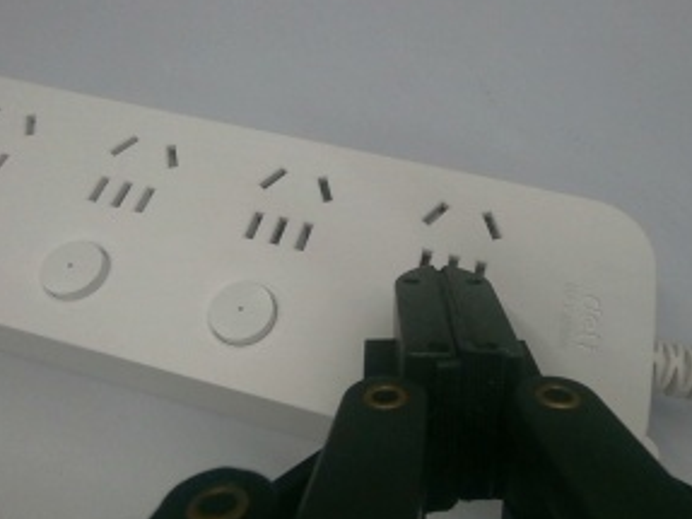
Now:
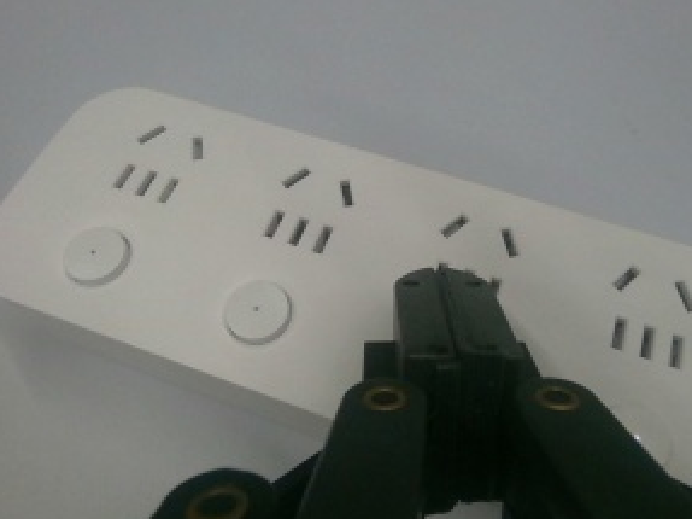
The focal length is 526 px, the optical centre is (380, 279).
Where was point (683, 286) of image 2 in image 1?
[491, 216]
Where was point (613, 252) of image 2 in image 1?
[425, 190]
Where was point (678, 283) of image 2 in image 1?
[487, 214]
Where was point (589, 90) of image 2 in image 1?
[448, 58]
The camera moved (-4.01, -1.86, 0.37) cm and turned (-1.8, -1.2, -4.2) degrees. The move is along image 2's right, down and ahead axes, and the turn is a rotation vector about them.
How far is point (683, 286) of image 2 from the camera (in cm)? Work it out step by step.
In image 1: (491, 216)
Lens distortion: small
With the camera's turn undone = (491, 216) rotated by (1.8, 1.2, 4.2) degrees = (508, 208)
Disparity in x = 508 - 683 = -175 px
Pixels from centre = 508 - 380 = 128 px
Depth = (focal length · move right - pixels from centre · move ahead) / disparity = (526 · (-4.01) - 128 · 0.37) / (-175) = (-2109.26 - 47.36) / (-175) = -2156.62 / (-175) = 12.3 cm
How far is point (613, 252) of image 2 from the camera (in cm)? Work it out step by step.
In image 1: (425, 190)
Lens distortion: small
With the camera's turn undone = (425, 190) rotated by (1.8, 1.2, 4.2) degrees = (443, 177)
Disparity in x = 443 - 613 = -170 px
Pixels from centre = 443 - 380 = 63 px
Depth = (focal length · move right - pixels from centre · move ahead) / disparity = (526 · (-4.01) - 63 · 0.37) / (-170) = (-2109.26 - 23.31) / (-170) = -2132.57 / (-170) = 12.5 cm
